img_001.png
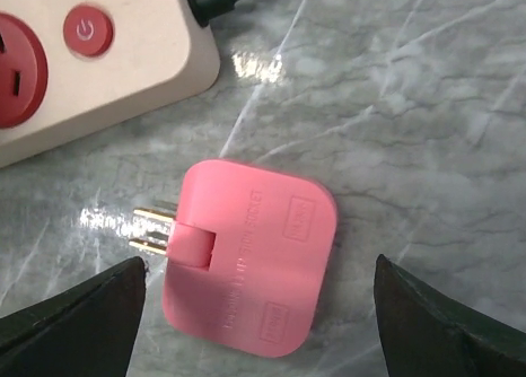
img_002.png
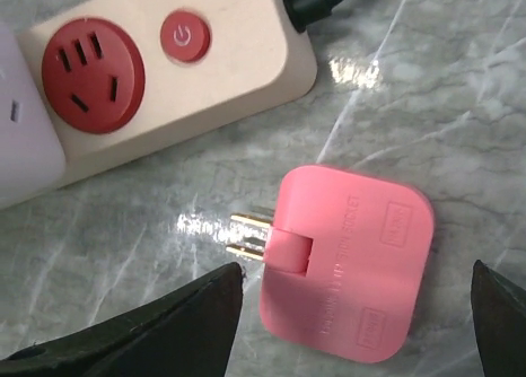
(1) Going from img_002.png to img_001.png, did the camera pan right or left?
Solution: right
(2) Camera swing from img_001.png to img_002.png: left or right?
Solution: left
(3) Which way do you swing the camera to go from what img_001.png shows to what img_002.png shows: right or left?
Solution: left
